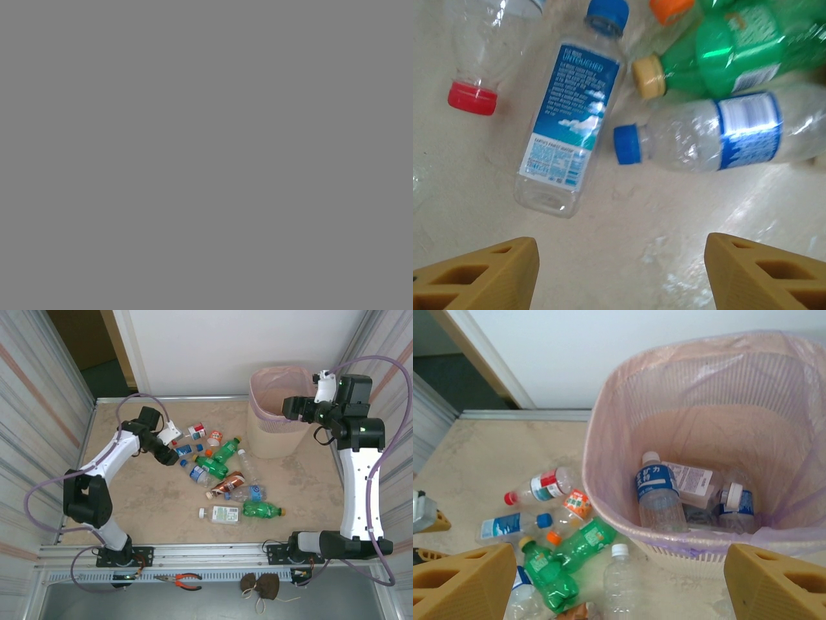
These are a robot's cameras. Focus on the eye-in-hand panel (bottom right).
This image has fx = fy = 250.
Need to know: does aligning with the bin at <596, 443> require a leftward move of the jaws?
Yes.
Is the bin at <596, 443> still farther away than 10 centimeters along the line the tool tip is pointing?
Yes.
